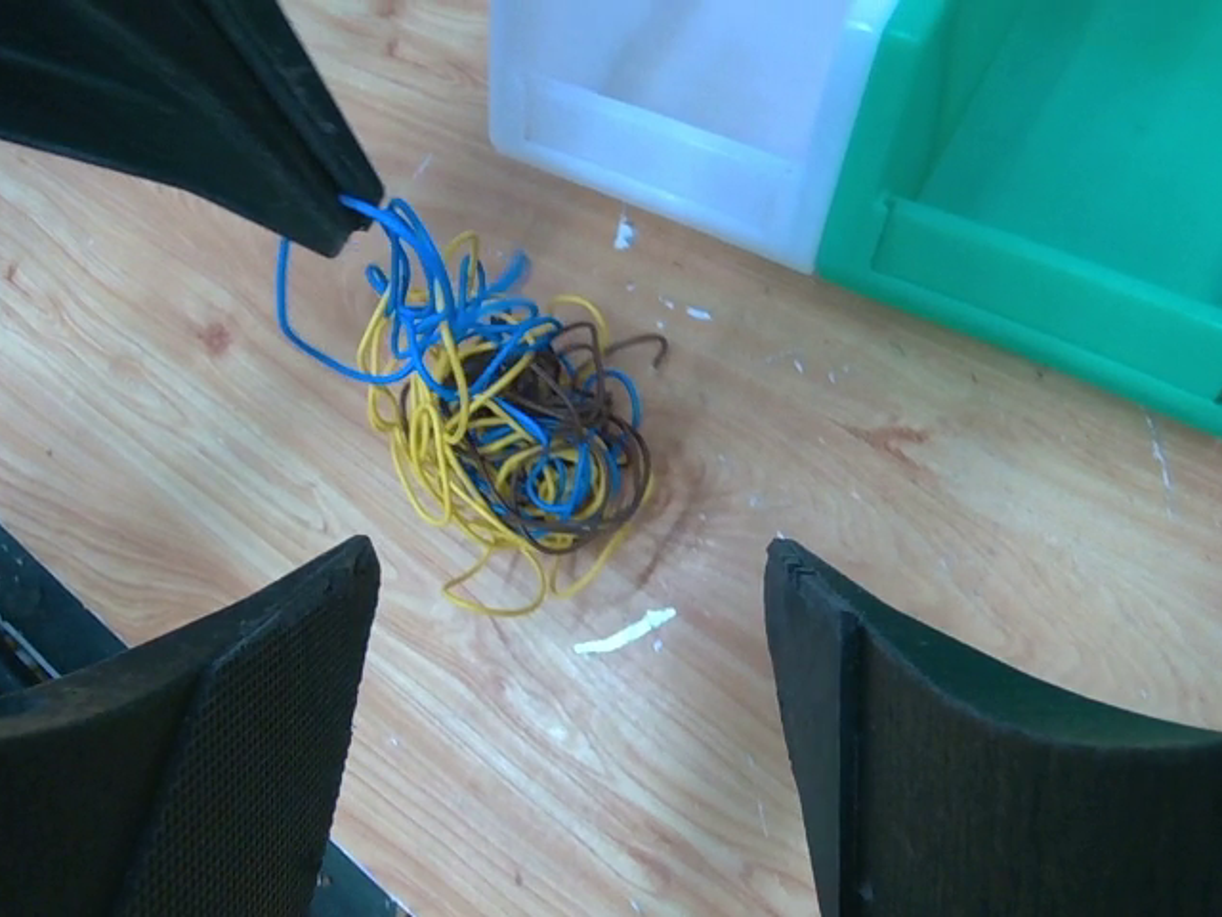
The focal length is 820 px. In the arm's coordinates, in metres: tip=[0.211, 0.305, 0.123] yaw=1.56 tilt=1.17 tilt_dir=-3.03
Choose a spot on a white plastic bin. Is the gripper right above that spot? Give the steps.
White plastic bin: at (610, 65)
Spot straight below the gripper: (689, 617)
Error right in the picture ≈ -0.021 m
Error up in the picture ≈ 0.199 m
Picture right, in the arm's axes = (cos(yaw), sin(yaw)) = (cos(1.56), sin(1.56)) = (0.011, 1.000)
Picture up, in the arm's axes = (-sin(yaw), cos(yaw)) = (-1.000, 0.011)
Move = error right × picture right + error up × picture up = -0.021 × (0.011, 1.000) + 0.199 × (-1.000, 0.011) = (-0.199, -0.019) m
New position = tip + move = (0.211, 0.305) + (-0.199, -0.019) = (0.012, 0.286) m
Distance to move = √((-0.199)² + (-0.019)²) = 0.200 m
Lined up (within 0.02 m)? 0.200 ≥ 0.02, so no
